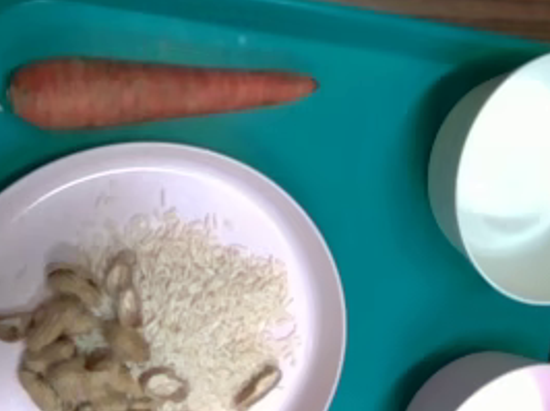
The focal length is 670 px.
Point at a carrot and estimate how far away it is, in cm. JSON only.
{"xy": [71, 93], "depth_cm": 25.7}
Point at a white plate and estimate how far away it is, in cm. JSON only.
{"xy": [125, 180], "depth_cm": 28.9}
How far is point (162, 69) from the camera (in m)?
0.273
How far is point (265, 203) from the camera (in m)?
0.305
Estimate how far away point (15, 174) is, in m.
0.281
